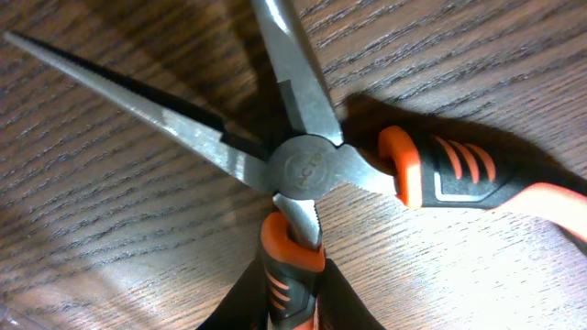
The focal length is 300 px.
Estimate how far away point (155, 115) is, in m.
0.069
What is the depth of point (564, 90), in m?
0.075
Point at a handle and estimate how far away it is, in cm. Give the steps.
Position in the image: (294, 264)
Edges: (265, 272), (323, 269)
Size in the image = √((323 - 265)² + (272 - 269)²) = 58 px
True size ≈ 1.4 cm
Distance = focal length · true size / size in the image = 300 · 1.4 / 58 = 7.2 cm
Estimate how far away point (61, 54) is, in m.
0.063
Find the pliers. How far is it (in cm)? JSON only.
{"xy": [451, 174], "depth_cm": 6.4}
